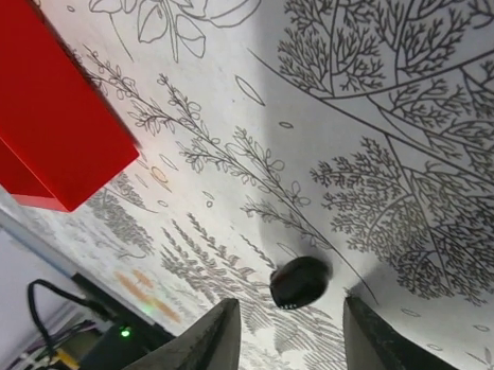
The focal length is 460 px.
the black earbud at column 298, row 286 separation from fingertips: 0.4 in
